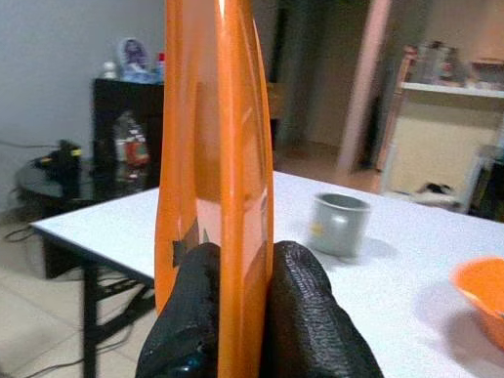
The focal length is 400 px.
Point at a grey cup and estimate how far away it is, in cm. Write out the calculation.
Position in the image: (338, 223)
Edges: (311, 218), (363, 231)
Span in the image = √((363 - 311)² + (231 - 218)²) = 54 px
Physical span ≈ 7.9 cm
Distance from the camera = focal length × physical span / span in the image = 400 × 7.9 / 54 = 58.5 cm
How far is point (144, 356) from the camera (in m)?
0.066
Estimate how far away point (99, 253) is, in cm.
52.7
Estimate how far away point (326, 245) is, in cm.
56.7
